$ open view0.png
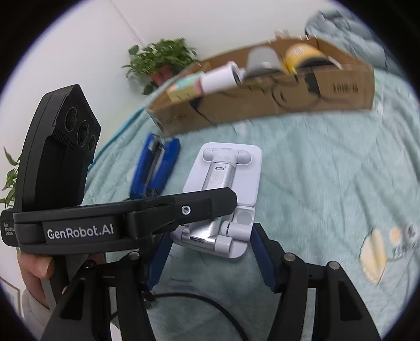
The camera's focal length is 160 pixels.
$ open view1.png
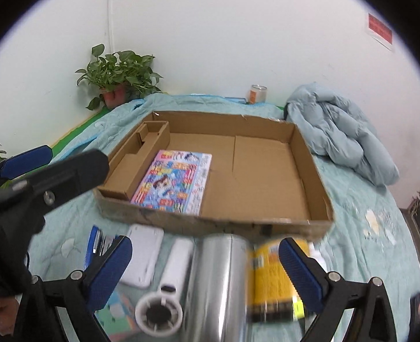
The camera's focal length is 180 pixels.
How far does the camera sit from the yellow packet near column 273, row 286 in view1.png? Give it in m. 0.169
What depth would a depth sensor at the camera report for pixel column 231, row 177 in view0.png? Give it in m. 0.138
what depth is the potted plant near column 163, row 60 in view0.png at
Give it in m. 0.693
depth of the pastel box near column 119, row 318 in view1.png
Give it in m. 0.171
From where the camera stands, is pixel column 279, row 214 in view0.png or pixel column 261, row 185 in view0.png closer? pixel column 279, row 214 in view0.png
